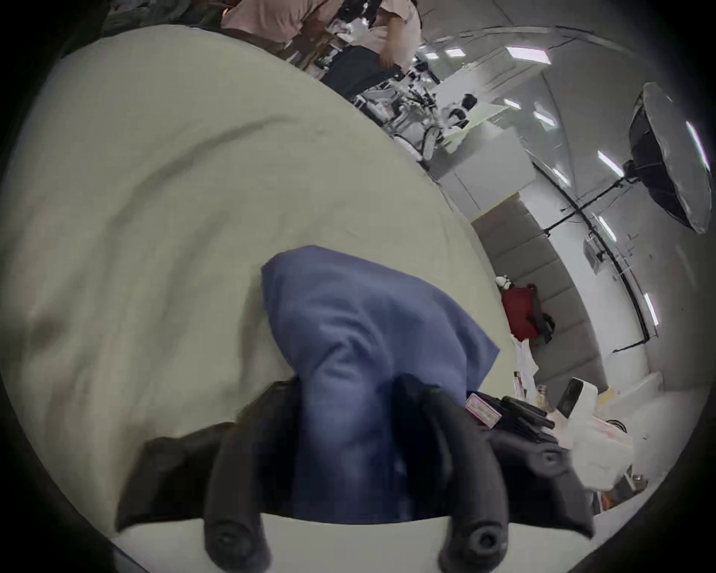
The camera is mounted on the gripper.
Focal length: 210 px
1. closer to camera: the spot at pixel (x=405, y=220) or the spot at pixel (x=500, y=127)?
the spot at pixel (x=405, y=220)
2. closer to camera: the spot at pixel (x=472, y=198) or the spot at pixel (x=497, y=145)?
the spot at pixel (x=497, y=145)
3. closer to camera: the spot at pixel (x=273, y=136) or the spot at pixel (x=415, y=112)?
the spot at pixel (x=273, y=136)
